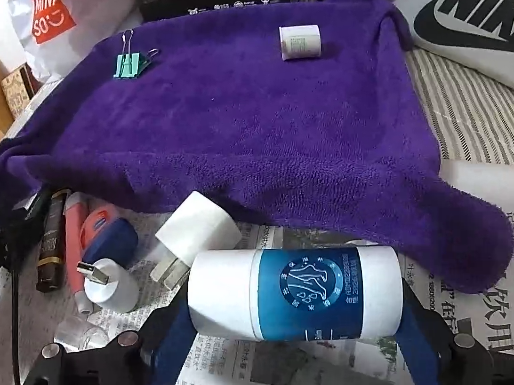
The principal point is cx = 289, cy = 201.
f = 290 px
Provide the 3D position vector of the small white bottle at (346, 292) in the camera's frame, axes x right, y down, z forward, in mm.

(16, 29, 90)

Along the camera axes (x right, y down, z forward), how far is the blue label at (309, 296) from the camera in each direction? Give signed values in mm.

(4, 30, 90)

